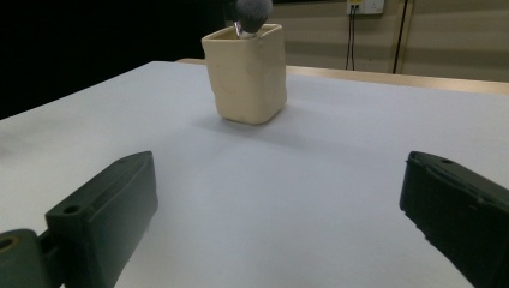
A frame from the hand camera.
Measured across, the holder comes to 96 mm.
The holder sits 292 mm from the camera.
